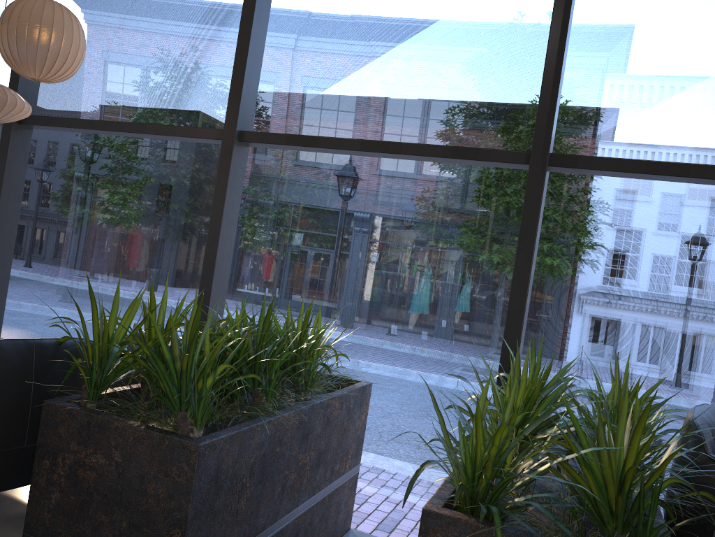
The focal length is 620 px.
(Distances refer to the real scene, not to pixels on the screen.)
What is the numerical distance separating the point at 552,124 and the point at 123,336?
254 cm

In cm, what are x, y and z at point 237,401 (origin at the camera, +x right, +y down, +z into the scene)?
(-54, 60, 282)

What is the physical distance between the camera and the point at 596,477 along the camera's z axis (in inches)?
72.8

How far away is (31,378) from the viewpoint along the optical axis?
240 cm

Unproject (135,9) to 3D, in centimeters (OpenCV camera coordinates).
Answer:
(-174, -202, 484)

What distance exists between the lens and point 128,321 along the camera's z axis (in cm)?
246

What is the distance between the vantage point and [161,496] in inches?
83.4

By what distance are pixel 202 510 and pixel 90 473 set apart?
44 cm

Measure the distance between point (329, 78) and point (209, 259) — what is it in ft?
4.85

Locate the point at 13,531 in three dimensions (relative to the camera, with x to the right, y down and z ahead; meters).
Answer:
(-1.33, 1.02, 2.40)

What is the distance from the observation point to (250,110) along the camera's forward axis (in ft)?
14.3

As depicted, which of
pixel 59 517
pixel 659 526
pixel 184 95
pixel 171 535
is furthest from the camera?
pixel 184 95

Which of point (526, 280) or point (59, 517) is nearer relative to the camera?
point (59, 517)

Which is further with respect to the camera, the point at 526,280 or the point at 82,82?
the point at 82,82

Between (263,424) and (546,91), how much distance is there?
7.96 feet

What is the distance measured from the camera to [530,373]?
10.1ft

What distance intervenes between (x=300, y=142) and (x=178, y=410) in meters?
2.33

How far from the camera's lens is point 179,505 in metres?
2.09

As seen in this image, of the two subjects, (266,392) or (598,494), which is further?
(266,392)

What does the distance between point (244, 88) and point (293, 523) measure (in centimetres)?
281

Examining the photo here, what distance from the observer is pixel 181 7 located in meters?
4.68

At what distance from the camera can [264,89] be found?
440 cm

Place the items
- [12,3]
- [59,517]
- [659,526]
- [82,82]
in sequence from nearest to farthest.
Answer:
1. [659,526]
2. [59,517]
3. [12,3]
4. [82,82]
